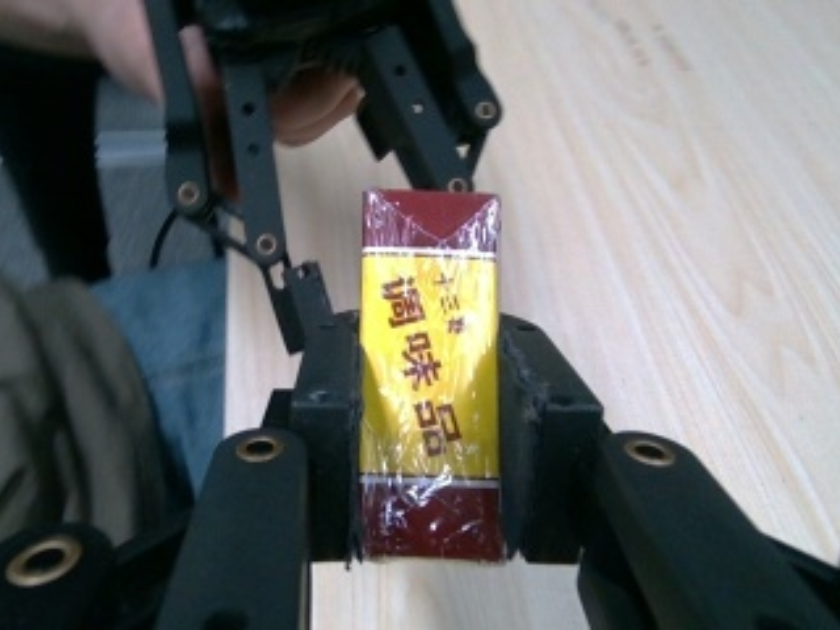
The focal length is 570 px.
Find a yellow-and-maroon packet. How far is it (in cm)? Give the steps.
Pixel: (431, 229)
Endpoints: (431, 192), (431, 555)
Apparent span = 555 - 192 = 363 px
Real span: about 5.7 cm
Depth = focal length * real span / apparent span = 570 * 5.7 / 363 = 9.0 cm
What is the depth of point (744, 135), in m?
0.328
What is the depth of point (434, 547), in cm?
8.5
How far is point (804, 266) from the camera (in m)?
0.277
